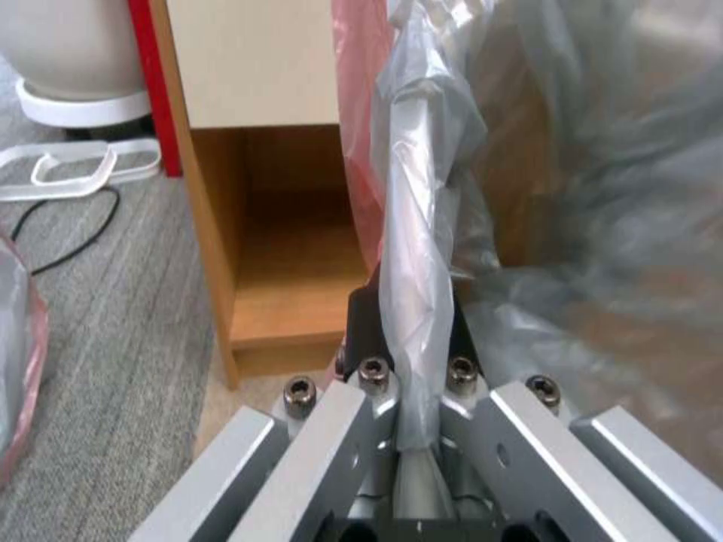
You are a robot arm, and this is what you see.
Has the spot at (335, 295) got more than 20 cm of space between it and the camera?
Yep.
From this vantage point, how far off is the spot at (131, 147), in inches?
35.6
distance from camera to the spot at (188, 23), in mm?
286
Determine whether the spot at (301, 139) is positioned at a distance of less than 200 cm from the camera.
Yep.
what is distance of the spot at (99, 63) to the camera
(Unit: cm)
81.8
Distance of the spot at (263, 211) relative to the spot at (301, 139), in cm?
12.2
